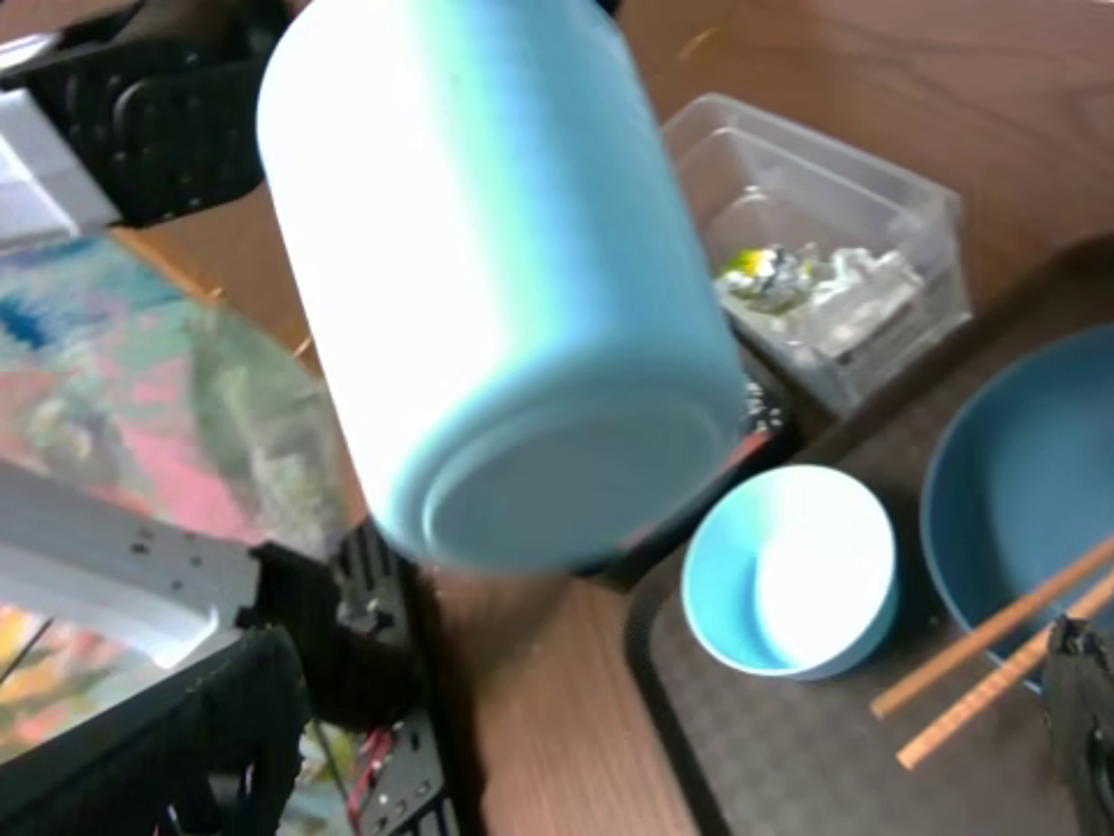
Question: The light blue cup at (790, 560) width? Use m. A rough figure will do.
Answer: 0.12 m

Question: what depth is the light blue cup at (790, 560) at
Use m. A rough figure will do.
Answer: 0.45 m

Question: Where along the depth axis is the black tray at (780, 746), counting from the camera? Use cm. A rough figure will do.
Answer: 40 cm

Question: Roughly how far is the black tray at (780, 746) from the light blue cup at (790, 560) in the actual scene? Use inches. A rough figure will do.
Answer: 4 in

